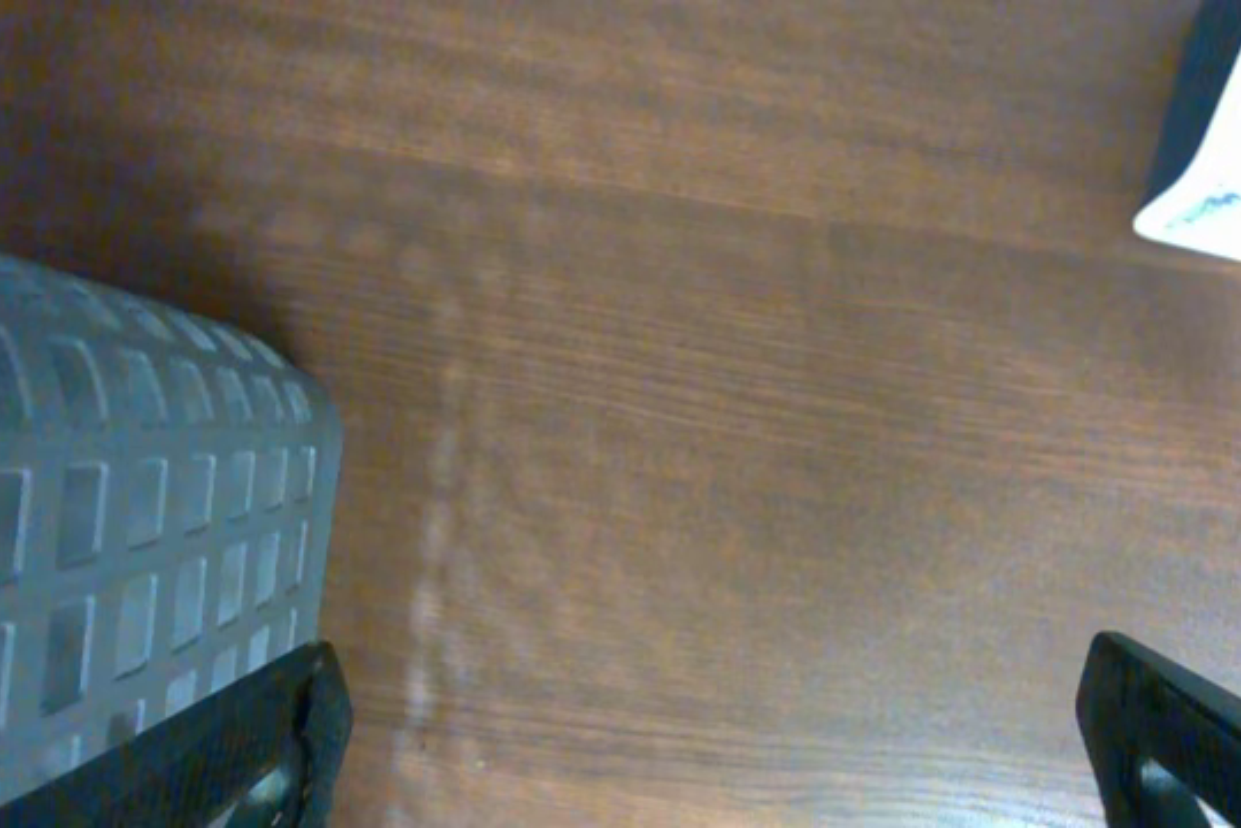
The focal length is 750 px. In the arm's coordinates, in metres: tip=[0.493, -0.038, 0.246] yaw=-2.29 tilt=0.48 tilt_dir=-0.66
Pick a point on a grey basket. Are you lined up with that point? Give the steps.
Grey basket: pixel (162, 435)
Going straight down, the gripper lands at: (734, 500)
Offset right in the image ≈ -0.160 m
Offset up in the image ≈ 0.029 m
Image right, in the arm's axes = (cos(yaw), sin(yaw)) = (cos(-2.29), sin(-2.29)) = (-0.659, -0.752)
Image up, in the arm's axes = (-sin(yaw), cos(yaw)) = (0.752, -0.659)
Move = offset right × image right + offset up × image up = -0.160 × (-0.659, -0.752) + 0.029 × (0.752, -0.659) = (0.127, 0.101) m
Goal = tip + move = (0.493, -0.038) + (0.127, 0.101) = (0.620, 0.063) m
Distance to move = √(0.127² + 0.101²) = 0.162 m
Lined up (within 0.02 m)? 0.162 ≥ 0.02, so no
